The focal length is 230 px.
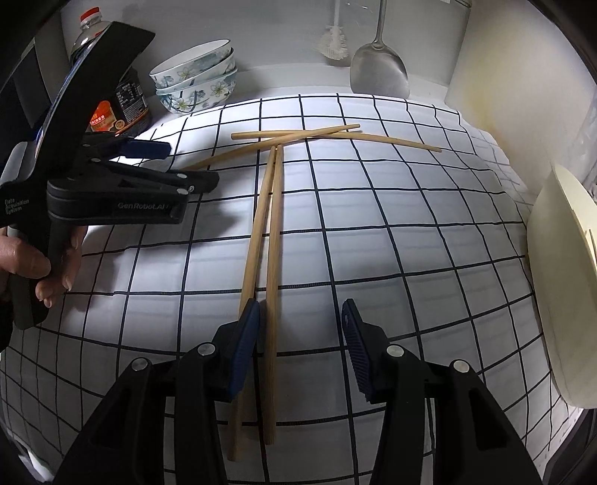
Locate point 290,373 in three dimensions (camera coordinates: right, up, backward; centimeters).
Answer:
(-0.5, -6.3, -11.0)

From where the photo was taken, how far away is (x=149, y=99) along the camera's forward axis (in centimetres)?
26.5

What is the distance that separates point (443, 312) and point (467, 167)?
0.19 m

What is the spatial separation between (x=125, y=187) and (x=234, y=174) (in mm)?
109

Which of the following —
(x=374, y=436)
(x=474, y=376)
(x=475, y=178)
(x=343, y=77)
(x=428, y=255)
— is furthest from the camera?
(x=343, y=77)

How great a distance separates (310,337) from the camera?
120 mm

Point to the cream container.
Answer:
[560, 284]

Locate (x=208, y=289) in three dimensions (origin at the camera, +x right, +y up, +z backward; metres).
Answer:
(-0.057, -0.022, -0.135)

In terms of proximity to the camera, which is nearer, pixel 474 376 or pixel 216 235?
pixel 474 376

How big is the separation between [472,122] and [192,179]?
0.46 metres

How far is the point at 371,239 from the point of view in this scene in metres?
0.15

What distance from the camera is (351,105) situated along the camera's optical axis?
234 mm

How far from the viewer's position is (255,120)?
22.2 cm

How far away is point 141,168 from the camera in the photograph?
112 mm

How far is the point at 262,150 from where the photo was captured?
8.07 inches

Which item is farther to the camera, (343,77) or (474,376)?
(343,77)

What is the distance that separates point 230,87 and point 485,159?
0.37 m

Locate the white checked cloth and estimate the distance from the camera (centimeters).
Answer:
(410, 239), 15.3 centimeters

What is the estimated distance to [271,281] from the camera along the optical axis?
13.5 centimetres
